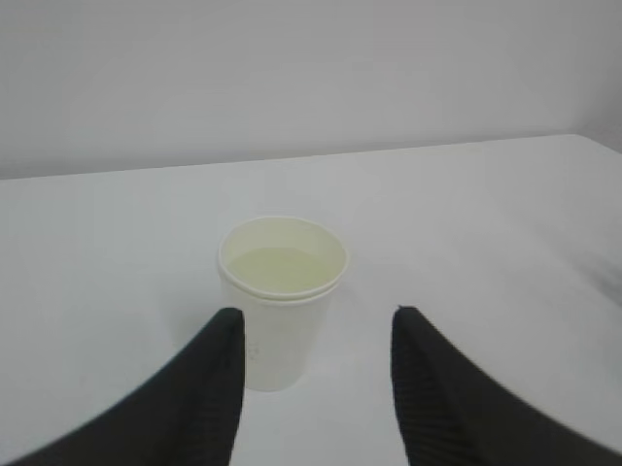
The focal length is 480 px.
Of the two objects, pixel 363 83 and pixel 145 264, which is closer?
pixel 145 264

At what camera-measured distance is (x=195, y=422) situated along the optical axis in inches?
3.09

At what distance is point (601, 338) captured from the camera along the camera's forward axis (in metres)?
0.375

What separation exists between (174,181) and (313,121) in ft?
0.599

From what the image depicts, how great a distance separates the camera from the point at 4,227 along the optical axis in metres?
0.370

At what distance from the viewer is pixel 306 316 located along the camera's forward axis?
0.822ft

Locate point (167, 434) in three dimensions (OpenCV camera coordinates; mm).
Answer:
(-20, 31, 68)

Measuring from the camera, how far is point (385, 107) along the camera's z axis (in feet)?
1.969

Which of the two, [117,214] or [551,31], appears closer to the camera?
[117,214]

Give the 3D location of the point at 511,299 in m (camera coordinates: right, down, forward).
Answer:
(0.166, 0.068, 0.399)

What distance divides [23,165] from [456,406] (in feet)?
1.570

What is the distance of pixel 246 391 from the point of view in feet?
0.929

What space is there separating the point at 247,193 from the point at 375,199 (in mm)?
136

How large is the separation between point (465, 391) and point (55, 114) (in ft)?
1.480

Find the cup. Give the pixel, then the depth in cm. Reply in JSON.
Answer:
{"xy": [282, 300], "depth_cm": 23.5}

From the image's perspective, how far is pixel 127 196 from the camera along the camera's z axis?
43.4 cm

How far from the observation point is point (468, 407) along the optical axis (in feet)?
0.246
